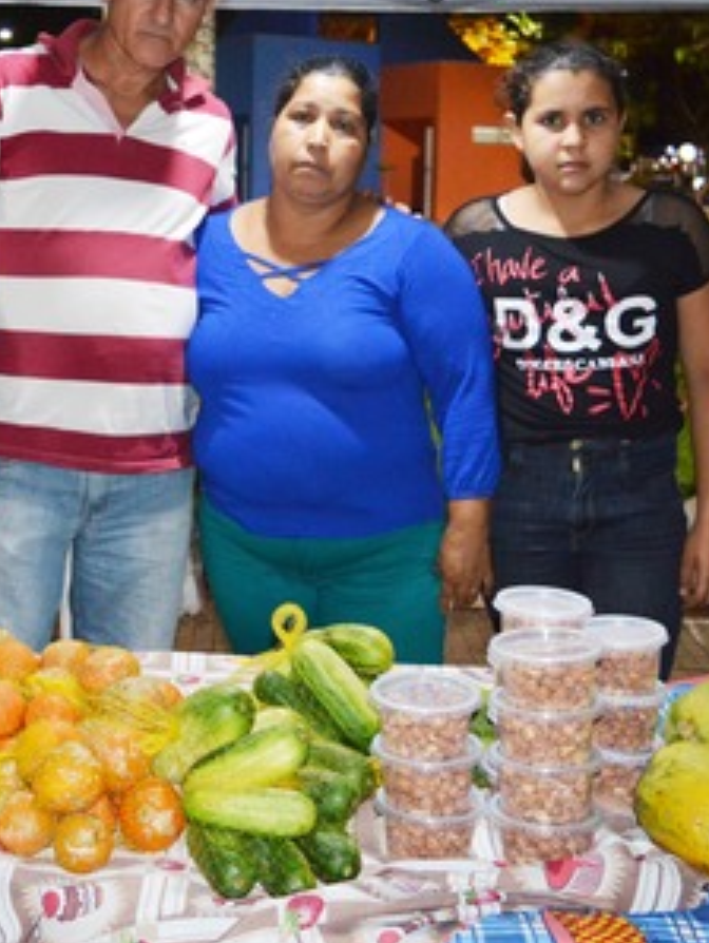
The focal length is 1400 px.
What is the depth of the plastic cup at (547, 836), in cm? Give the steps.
Opposite edges: (489, 818), (598, 830)
Actual span ≈ 13.9 cm
Span in the image = √((598 - 489)² + (830 - 818)²) = 110 px
Distance = focal length · actual span / span in the image = 1400 · 13.9 / 110 = 176.9 cm
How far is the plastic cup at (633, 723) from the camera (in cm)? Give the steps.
Opposite edges: (595, 722), (660, 722)
Actual span ≈ 8.7 cm
Span in the image = 660 - 595 = 65 px
Distance = focal length · actual span / span in the image = 1400 · 8.7 / 65 = 187.4 cm
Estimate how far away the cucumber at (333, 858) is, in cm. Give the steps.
Opposite edges: (318, 824), (348, 881)
Actual span ≈ 8.0 cm
Span in the image = √((348 - 318)² + (881 - 824)²) = 64 px
Distance = focal length · actual span / span in the image = 1400 · 8.0 / 64 = 175.0 cm
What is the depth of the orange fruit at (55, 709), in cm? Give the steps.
Opposite edges: (26, 713), (83, 712)
Actual span ≈ 8.0 cm
Span in the image = √((83 - 26)² + (713 - 712)²) = 57 px
Distance = focal length · actual span / span in the image = 1400 · 8.0 / 57 = 196.5 cm
